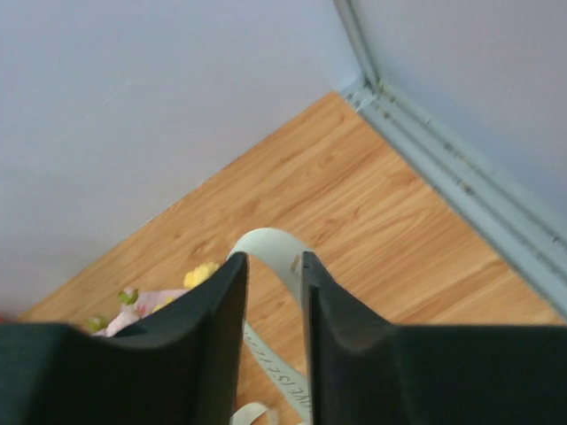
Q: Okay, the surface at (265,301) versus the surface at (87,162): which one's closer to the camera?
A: the surface at (265,301)
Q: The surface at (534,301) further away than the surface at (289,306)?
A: no
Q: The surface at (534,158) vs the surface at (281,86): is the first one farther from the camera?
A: no
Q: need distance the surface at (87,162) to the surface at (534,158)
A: 66.2 cm
